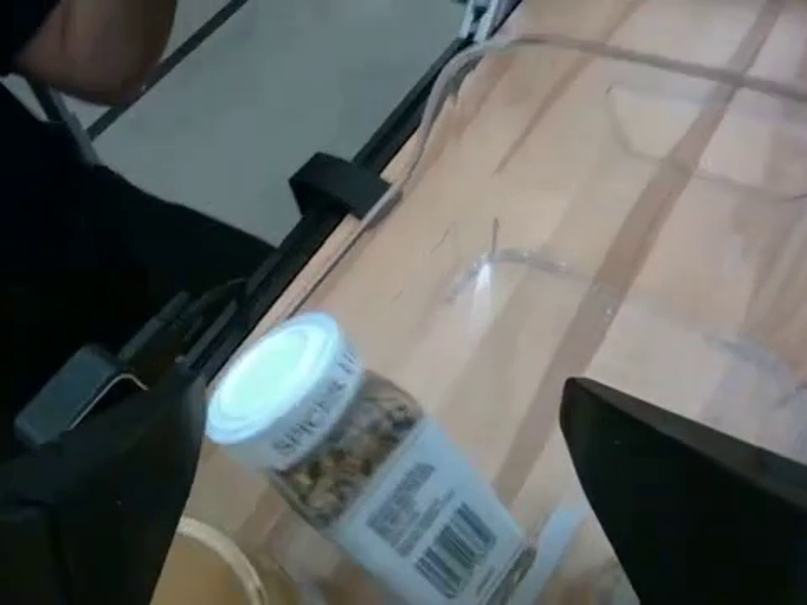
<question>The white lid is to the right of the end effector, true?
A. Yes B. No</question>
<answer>B.</answer>
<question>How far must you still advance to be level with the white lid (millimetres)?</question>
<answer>10 mm</answer>
